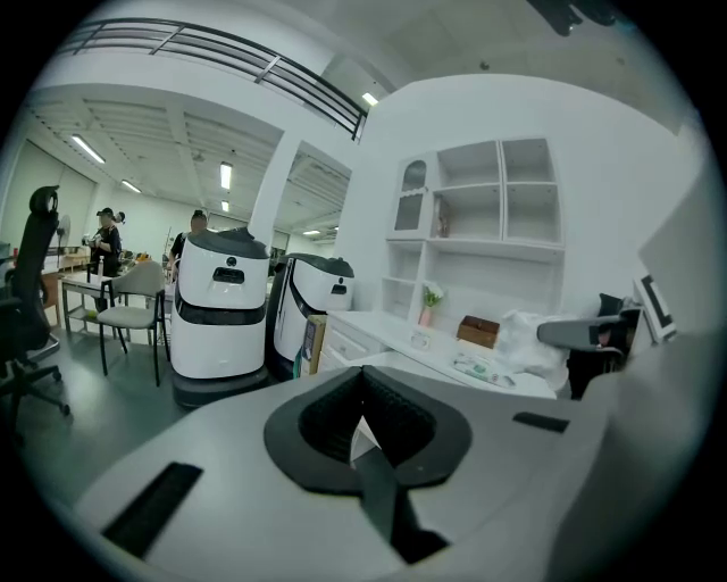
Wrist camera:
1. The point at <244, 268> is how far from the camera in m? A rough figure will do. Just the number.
0.83
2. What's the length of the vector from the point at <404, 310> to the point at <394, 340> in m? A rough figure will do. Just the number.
0.61
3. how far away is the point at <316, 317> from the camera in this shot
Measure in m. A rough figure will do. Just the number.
0.99
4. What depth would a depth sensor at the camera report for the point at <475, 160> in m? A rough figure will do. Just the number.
0.85
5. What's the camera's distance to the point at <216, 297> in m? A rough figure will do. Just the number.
0.73
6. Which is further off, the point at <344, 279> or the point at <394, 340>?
point at <344, 279>
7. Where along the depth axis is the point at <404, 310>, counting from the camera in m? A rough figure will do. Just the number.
1.23
